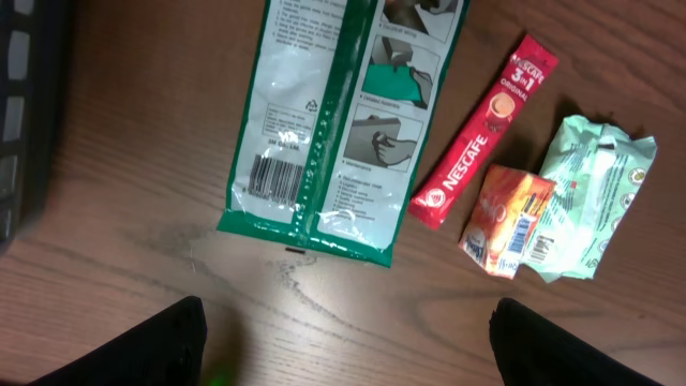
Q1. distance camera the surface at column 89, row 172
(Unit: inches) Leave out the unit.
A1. 10.2

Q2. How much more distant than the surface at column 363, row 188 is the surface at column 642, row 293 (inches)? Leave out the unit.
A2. 2.3

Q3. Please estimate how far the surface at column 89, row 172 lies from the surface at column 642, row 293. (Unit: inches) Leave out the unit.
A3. 18.9

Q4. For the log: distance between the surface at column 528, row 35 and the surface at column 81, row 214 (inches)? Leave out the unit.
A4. 14.3

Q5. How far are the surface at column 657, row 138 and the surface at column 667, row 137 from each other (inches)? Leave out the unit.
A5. 0.3

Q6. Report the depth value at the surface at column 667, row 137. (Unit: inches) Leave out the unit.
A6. 11.0

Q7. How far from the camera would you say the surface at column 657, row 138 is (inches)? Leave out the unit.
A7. 11.0

